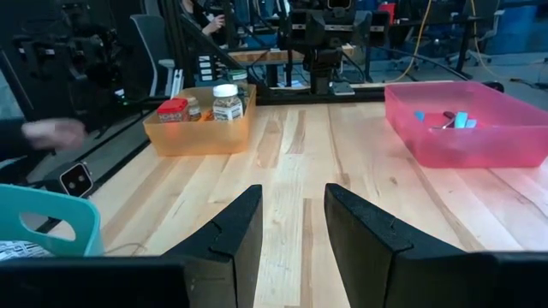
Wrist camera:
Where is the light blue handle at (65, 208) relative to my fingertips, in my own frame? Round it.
17 cm left, 5 cm down, 8 cm forward.

